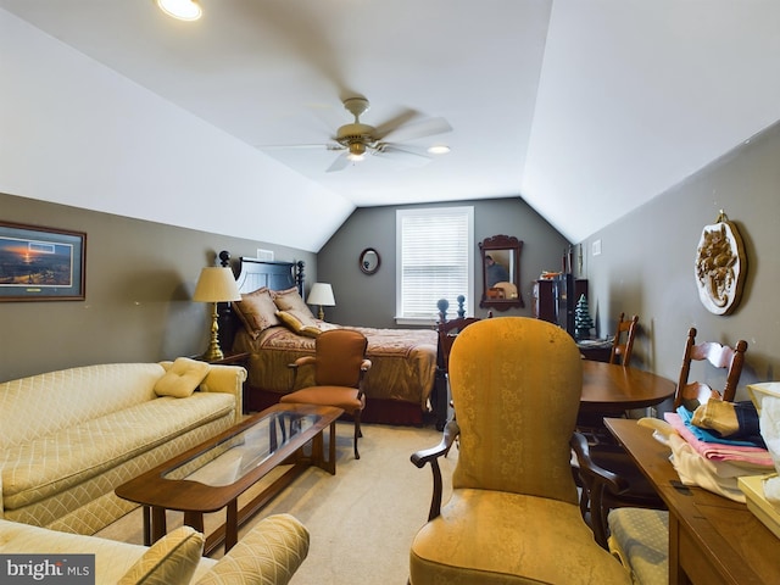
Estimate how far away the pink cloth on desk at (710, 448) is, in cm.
98.2
